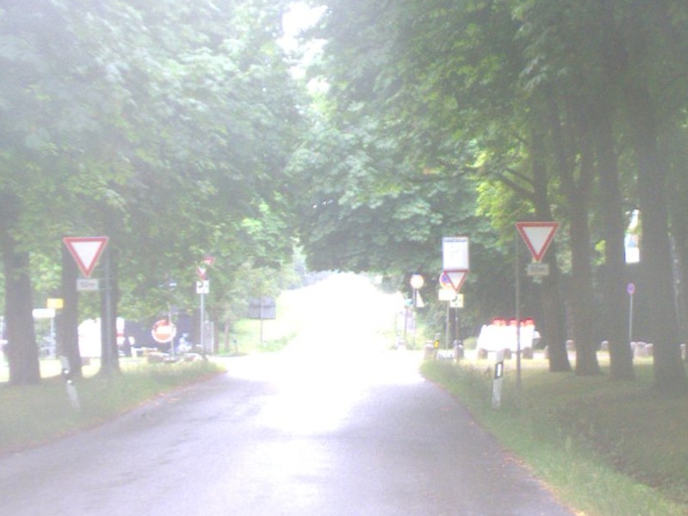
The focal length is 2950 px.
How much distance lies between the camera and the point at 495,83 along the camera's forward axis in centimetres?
5756

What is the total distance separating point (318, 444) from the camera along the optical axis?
1276 inches

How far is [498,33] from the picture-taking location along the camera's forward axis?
4883 cm

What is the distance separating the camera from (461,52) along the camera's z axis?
48399 millimetres

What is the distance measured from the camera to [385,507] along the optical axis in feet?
72.6

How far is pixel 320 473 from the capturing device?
88.9 ft
